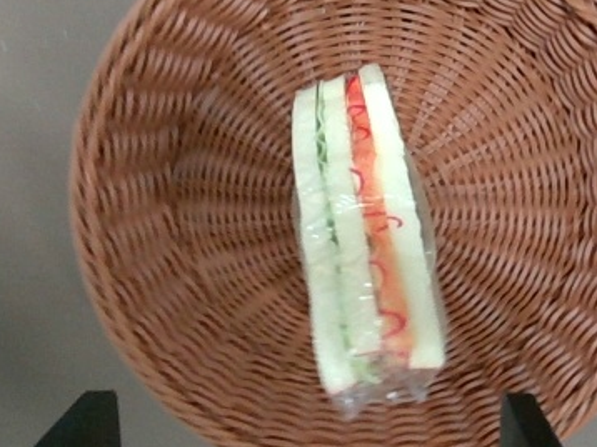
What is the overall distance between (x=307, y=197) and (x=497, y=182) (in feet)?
0.36

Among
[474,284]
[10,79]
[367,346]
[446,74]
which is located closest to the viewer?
[367,346]

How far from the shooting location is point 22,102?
0.37 meters

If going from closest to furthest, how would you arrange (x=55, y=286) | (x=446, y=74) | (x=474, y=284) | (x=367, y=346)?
(x=367, y=346), (x=446, y=74), (x=474, y=284), (x=55, y=286)

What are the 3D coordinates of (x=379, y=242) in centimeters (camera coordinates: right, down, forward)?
(3.3, 0.8, 25.9)

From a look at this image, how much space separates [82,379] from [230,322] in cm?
10.7

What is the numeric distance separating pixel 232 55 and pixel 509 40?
142mm

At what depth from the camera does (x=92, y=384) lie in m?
0.41

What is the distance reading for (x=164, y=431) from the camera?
41.0 centimetres

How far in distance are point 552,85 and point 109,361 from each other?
29.9cm

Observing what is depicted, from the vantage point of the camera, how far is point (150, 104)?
0.33 meters

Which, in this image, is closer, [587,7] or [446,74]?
[587,7]

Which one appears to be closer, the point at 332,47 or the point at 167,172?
the point at 332,47

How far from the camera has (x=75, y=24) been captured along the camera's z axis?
35.6 centimetres

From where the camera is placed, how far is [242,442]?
343 mm

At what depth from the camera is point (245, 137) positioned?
34.3 centimetres

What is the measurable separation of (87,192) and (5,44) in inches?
4.37

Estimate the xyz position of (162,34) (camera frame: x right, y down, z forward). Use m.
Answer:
(-0.062, -0.088, 0.304)

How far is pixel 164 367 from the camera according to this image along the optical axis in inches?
13.58

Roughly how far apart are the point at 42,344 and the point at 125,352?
9.4 cm

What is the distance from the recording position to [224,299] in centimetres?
37.0

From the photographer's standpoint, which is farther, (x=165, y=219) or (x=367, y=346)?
(x=165, y=219)

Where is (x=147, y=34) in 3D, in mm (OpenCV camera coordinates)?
(-68, -86, 298)
